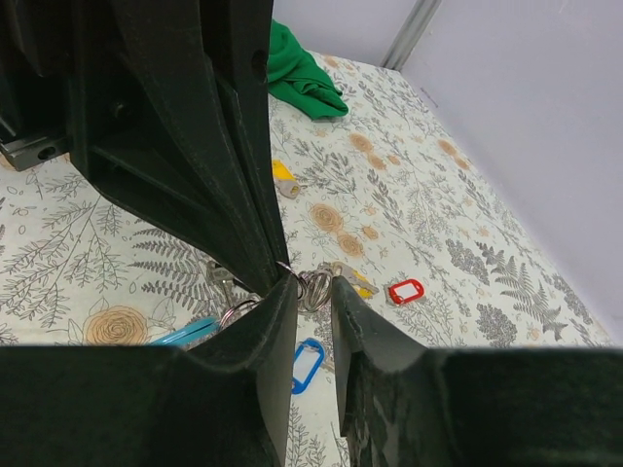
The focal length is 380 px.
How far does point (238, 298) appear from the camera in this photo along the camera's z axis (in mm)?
317

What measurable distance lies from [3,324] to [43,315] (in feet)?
0.067

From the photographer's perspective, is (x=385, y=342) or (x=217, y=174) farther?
(x=217, y=174)

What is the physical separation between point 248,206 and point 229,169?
15 millimetres

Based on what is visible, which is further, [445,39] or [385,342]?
[445,39]

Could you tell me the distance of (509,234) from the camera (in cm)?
57.4

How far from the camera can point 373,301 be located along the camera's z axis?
0.378 meters

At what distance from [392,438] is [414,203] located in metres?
0.490

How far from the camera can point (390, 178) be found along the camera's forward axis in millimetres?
529

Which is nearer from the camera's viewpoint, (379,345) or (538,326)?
(379,345)

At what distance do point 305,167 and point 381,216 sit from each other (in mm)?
110

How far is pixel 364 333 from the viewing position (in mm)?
89

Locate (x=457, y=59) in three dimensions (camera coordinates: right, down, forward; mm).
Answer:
(268, -336, 712)

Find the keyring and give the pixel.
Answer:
(313, 288)

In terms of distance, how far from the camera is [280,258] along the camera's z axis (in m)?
0.143

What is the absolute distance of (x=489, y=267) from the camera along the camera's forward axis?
49.8 centimetres

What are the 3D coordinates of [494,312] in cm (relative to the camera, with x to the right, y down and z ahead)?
(21.2, 8.8, 44.6)

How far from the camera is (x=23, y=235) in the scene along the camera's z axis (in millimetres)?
275
